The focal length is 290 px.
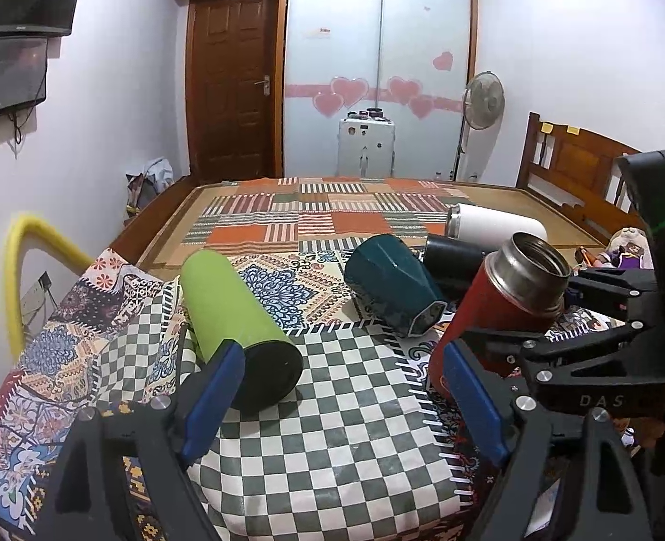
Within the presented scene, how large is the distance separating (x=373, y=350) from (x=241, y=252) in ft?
1.964

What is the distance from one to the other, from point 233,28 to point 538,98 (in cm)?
253.9

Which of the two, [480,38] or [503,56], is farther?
[480,38]

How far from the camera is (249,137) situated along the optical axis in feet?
8.049

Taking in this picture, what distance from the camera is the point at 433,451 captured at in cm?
16.2

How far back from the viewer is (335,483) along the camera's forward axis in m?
0.147

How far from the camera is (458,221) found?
1.085 ft

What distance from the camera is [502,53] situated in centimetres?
139.5

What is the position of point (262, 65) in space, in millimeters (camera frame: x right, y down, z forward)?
(-655, -1836, 2091)

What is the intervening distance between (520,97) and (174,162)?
113.85 inches

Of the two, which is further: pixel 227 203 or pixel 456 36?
pixel 456 36

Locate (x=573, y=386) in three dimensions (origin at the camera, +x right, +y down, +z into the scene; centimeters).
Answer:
(9.1, 4.5, 7.6)

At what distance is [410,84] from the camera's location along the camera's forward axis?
1.845m

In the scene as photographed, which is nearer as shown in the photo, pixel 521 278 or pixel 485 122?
pixel 521 278

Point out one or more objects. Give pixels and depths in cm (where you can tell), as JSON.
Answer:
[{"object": "red cup", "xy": [500, 311], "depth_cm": 13.7}, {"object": "lime green cup", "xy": [230, 311], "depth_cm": 20.0}, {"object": "yellow padded rail", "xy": [13, 276]}, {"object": "teal faceted cup", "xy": [391, 287], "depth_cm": 24.7}, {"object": "green checked cloth", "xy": [334, 410], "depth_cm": 19.8}]

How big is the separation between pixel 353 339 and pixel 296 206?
2.811 feet

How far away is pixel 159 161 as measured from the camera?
64.25 inches

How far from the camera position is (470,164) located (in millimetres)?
2126
